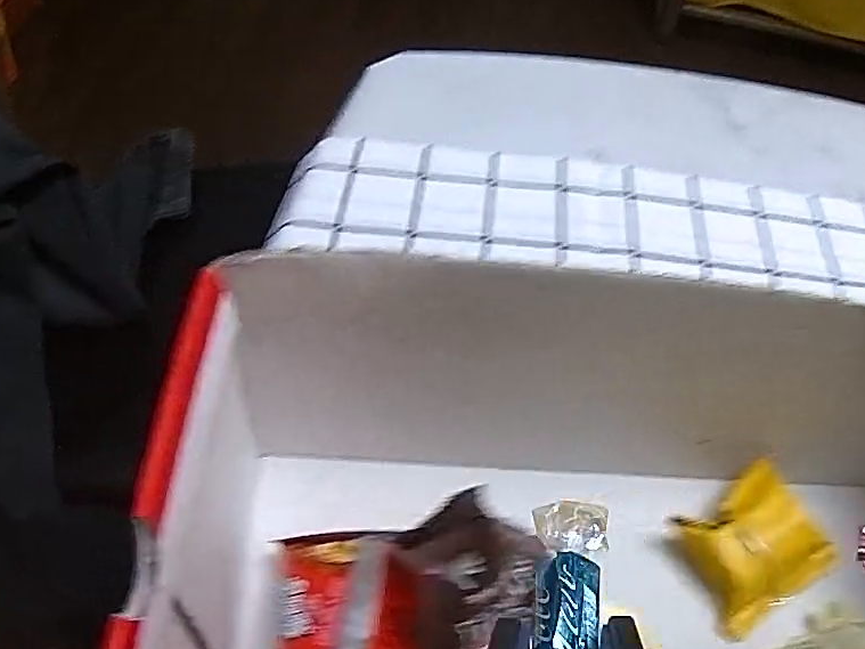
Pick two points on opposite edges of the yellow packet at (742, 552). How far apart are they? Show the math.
Actual size: about 4.9 cm
Edge pixels: (703, 580), (804, 511)
Size in the image = sqrt((804 - 703)^2 + (580 - 511)^2) = 122 px
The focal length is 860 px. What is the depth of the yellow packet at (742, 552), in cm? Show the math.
Depth = focal length * actual size / size in the image = 860 * 4.9 / 122 = 34.5 cm
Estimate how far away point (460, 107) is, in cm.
48.6
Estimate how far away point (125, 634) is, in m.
0.183
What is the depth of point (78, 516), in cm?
68.2
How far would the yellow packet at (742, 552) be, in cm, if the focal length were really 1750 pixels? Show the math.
Depth = focal length * actual size / size in the image = 1750 * 4.9 / 122 = 70.3 cm
